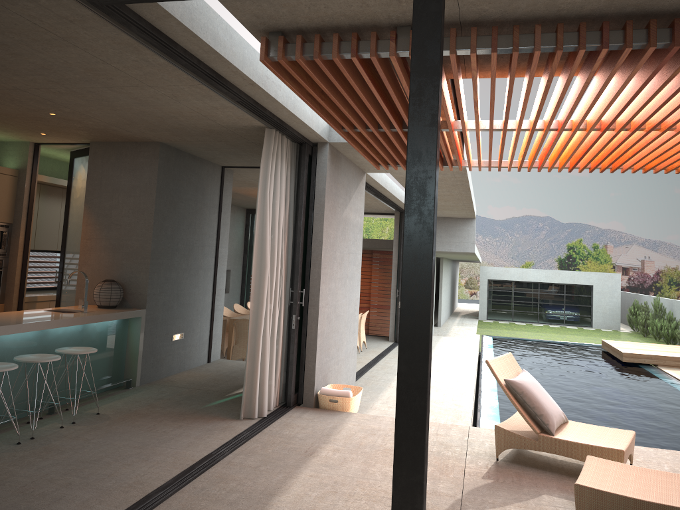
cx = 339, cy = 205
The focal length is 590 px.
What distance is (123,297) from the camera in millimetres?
7157

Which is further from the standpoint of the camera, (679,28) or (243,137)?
(243,137)

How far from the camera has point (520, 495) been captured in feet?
13.9

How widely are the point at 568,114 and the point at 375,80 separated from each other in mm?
1494

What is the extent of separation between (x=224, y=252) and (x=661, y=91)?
6.69 meters

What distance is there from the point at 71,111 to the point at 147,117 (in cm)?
74

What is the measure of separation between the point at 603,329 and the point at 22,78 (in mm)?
29278

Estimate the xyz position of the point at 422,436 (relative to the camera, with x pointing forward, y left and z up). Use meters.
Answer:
(2.28, -0.32, -0.90)

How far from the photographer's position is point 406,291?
236 centimetres

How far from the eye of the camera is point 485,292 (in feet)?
100

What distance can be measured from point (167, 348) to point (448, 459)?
4087mm

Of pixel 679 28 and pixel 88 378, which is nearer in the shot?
pixel 679 28

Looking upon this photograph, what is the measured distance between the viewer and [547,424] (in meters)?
4.88

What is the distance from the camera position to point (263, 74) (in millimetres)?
4754

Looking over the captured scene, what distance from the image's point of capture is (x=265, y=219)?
601 cm

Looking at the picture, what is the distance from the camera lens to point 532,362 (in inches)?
497

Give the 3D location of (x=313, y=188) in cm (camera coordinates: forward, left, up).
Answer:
(673, 30, 20)

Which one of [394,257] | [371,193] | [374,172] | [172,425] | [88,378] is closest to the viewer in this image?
[172,425]

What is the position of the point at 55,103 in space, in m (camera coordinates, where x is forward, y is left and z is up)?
(5.59, 2.71, 0.98)

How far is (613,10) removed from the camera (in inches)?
119

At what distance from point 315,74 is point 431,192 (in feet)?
5.47

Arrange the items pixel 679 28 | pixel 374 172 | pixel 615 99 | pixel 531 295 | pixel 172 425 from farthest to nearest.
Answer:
pixel 531 295 > pixel 374 172 > pixel 172 425 > pixel 615 99 > pixel 679 28

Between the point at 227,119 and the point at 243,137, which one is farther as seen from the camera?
the point at 243,137
